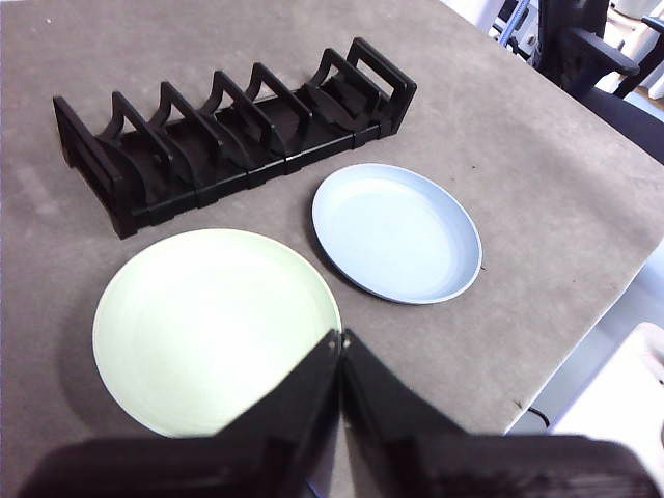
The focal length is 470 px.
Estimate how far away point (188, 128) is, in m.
0.524
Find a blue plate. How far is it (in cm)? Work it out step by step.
Pixel: (392, 230)
Endpoints: (315, 194), (477, 274)
Apparent size = sqrt((477 - 315)**2 + (274 - 194)**2) = 181 px
Physical size ~ 20.1 cm
Depth = focal length * physical size / apparent size = 470 * 20.1 / 181 = 52.2 cm
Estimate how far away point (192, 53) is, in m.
0.653
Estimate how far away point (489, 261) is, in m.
0.562
